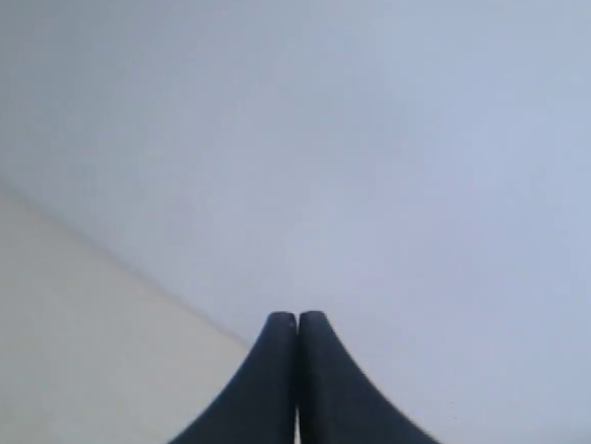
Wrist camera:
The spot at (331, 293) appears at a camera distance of 662 mm.
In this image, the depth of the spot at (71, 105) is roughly 680 mm.
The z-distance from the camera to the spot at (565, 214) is 516 mm.
